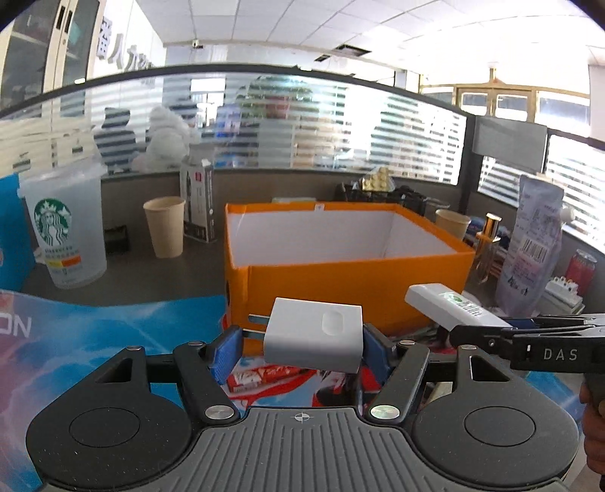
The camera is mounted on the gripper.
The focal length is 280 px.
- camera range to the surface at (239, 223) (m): 0.40
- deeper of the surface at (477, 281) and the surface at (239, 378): surface at (477, 281)
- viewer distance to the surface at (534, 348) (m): 0.11
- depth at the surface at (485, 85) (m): 3.16
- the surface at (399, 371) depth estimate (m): 0.08
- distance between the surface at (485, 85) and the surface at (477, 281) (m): 4.71
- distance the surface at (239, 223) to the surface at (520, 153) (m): 0.66
